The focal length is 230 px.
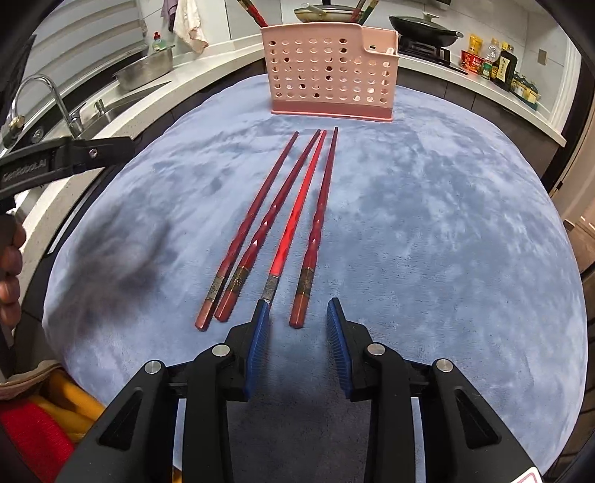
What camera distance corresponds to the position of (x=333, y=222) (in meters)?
0.18

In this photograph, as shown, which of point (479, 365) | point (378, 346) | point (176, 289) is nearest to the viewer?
point (378, 346)

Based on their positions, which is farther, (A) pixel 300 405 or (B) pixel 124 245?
(B) pixel 124 245

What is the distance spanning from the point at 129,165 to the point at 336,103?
0.33 metres

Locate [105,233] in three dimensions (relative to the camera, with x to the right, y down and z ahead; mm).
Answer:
(-218, -19, 191)

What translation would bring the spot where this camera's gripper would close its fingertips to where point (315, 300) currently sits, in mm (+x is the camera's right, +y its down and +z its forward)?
(9, -5, 15)

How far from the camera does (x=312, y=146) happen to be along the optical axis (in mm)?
238

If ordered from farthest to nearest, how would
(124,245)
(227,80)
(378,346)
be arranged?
1. (227,80)
2. (124,245)
3. (378,346)

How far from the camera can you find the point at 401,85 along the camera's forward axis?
607mm

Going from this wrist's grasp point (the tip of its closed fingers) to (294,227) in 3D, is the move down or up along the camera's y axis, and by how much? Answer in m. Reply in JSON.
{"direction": "up", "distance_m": 0.053}

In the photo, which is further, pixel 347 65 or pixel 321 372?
pixel 347 65

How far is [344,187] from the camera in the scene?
0.20 m

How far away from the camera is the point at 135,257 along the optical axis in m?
0.17

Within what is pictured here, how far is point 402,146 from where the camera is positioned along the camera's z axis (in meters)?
0.23

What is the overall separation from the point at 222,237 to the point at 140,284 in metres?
0.08

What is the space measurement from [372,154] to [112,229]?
29.8 centimetres

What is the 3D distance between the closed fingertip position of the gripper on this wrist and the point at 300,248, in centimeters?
5.3

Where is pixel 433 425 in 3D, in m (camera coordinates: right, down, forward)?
(0.043, 0.057, 0.048)

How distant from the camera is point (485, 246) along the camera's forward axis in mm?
151

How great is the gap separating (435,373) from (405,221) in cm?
13.5

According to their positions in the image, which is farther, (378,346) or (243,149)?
(243,149)

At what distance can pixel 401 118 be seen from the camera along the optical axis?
279 millimetres

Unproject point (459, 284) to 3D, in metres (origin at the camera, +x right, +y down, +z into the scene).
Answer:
(0.118, 0.025, 0.138)

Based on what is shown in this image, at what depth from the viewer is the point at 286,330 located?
135 mm

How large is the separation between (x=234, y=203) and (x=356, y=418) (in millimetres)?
189

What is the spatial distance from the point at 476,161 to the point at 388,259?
0.21 meters

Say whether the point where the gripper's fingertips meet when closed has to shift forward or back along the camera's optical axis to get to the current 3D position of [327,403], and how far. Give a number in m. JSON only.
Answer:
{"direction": "back", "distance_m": 0.021}
